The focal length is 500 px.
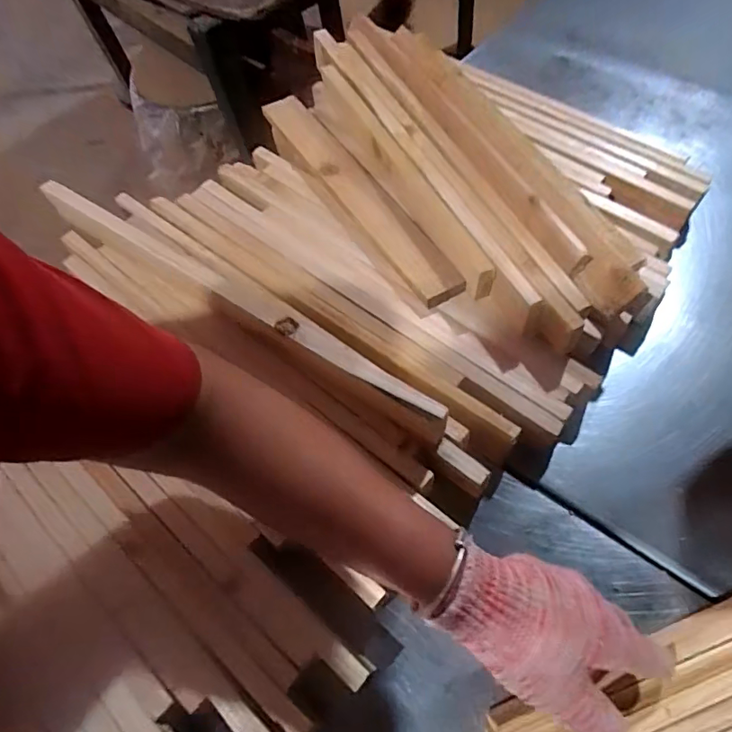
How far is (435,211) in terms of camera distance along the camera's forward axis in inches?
21.46

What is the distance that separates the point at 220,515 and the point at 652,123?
77.0 cm

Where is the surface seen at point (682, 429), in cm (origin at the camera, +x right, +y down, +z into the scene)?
(32.5, 6.6, 48.0)

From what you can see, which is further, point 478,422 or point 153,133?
point 153,133

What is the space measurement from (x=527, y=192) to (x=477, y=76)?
0.870 feet

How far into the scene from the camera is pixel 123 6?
1.18m

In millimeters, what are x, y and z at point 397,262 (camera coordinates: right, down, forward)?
(36, -109, 545)

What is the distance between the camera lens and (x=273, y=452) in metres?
0.32

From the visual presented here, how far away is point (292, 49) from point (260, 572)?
115.7cm

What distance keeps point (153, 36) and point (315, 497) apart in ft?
4.11

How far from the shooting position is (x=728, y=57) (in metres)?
0.73

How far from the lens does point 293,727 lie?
0.35 metres

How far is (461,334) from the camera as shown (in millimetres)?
502

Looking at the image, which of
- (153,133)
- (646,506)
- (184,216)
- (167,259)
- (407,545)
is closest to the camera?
(407,545)

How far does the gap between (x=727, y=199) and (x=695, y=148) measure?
0.290 ft

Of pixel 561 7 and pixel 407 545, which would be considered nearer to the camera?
pixel 407 545

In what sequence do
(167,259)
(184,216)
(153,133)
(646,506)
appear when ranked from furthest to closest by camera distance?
(153,133) → (184,216) → (167,259) → (646,506)

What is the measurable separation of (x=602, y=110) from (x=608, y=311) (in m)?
0.43

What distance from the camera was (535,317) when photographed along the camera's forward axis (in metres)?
0.47

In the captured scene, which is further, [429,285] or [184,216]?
[184,216]

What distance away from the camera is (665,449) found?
472mm

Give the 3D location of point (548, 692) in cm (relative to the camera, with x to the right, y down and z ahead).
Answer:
(10.3, 18.4, 26.2)

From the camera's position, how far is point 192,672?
378 millimetres
